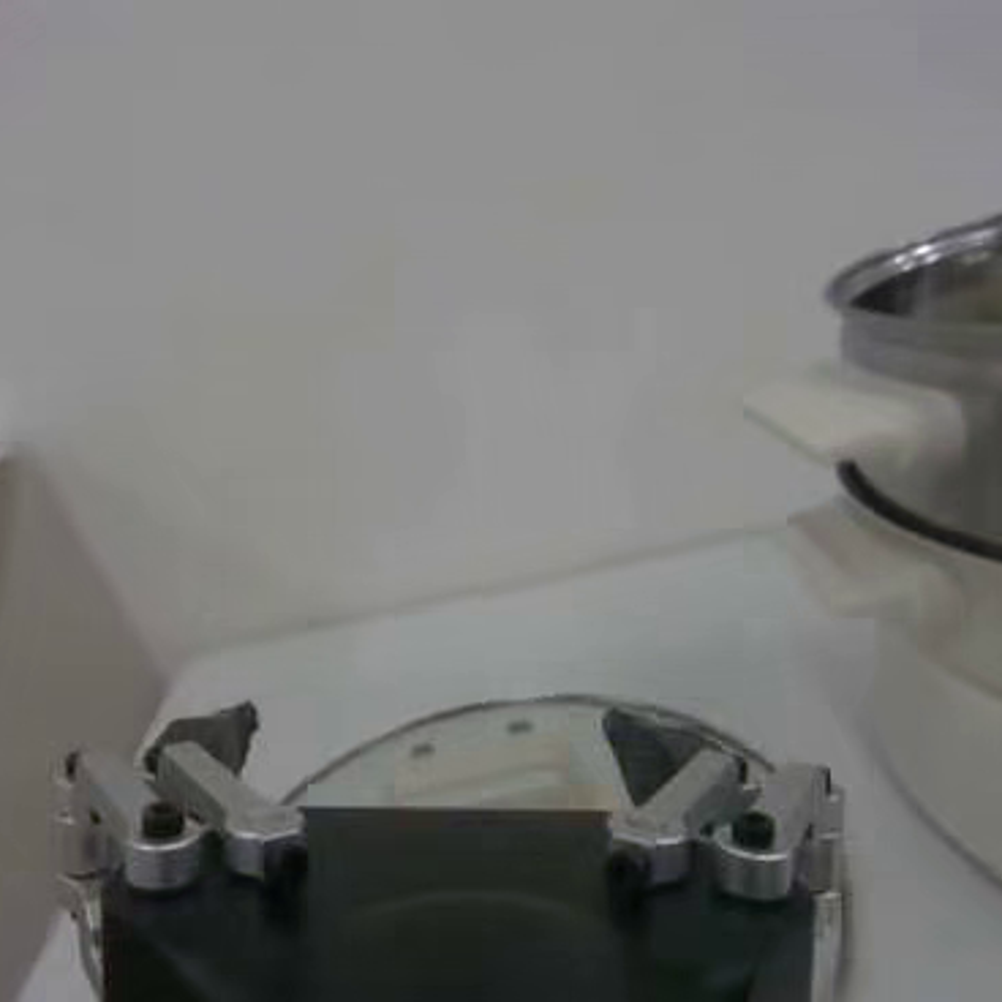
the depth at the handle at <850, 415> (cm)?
29.8

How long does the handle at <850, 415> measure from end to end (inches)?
3.0

